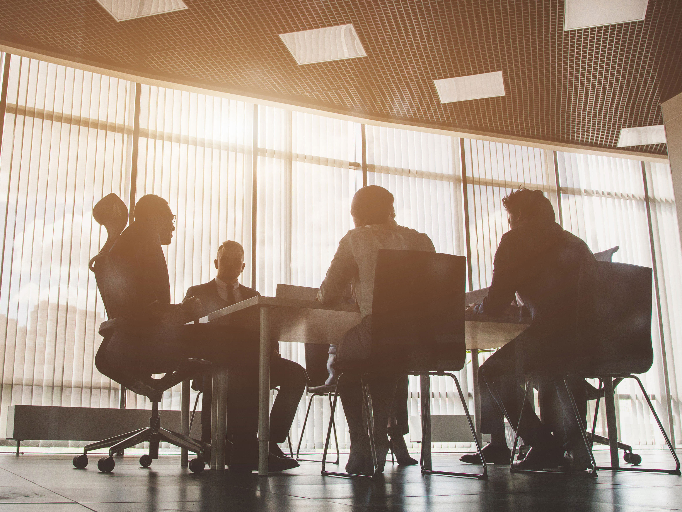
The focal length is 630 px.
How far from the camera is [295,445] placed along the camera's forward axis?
5.91 meters

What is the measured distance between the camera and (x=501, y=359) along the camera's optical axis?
9.23 feet

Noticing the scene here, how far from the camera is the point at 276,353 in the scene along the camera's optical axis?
138 inches

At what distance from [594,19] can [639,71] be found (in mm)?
1159

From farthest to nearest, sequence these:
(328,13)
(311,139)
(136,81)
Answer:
(311,139)
(136,81)
(328,13)

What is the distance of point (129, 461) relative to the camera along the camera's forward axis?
385 centimetres

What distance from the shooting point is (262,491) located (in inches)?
72.1

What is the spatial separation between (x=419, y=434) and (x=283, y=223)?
250cm

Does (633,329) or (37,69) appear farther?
(37,69)

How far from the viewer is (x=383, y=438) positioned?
2657mm

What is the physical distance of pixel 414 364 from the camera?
2.37 meters

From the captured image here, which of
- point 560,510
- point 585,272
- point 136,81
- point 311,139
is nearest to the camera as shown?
point 560,510

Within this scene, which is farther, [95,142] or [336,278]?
[95,142]

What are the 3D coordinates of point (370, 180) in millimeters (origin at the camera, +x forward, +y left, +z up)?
(7110, -335, 855)

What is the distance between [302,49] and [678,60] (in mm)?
3306

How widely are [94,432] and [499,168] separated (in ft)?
17.5

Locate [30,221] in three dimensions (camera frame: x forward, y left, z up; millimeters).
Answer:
(5532, 2721, 305)

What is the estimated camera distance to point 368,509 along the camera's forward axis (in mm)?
1413

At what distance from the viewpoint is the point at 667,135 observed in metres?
6.35

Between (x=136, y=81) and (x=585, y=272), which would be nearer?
(x=585, y=272)

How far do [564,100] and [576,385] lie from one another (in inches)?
148

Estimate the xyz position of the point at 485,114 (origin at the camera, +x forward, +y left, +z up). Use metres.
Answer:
(6.45, -1.49, 1.45)

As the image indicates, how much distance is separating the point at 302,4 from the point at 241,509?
4005mm
